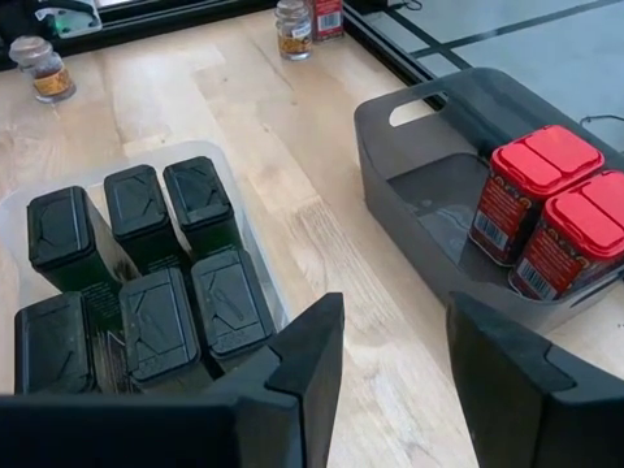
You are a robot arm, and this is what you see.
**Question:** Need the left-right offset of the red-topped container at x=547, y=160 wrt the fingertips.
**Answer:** 11 centimeters right

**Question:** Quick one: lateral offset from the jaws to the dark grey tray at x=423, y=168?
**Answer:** 5 centimeters right

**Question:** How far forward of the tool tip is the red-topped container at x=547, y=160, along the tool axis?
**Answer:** Approx. 17 centimeters

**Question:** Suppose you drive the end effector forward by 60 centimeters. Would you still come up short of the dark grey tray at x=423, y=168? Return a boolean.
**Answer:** False

